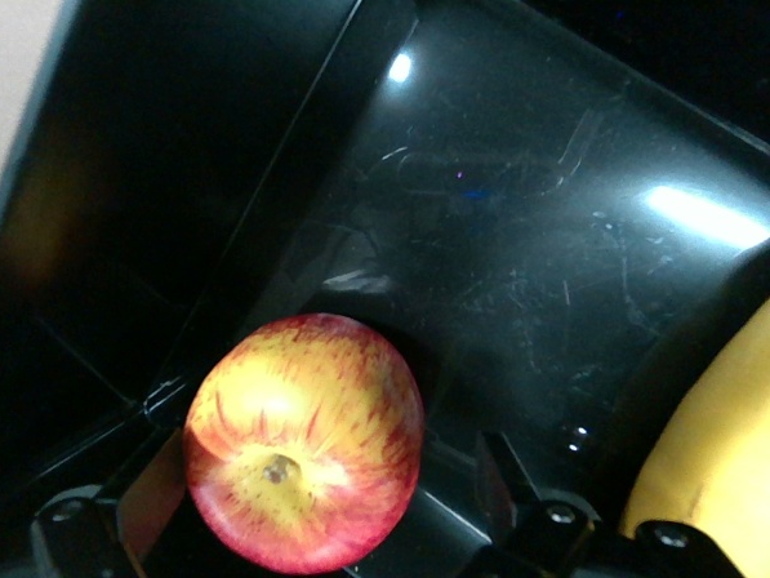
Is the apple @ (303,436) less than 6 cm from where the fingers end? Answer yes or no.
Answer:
yes
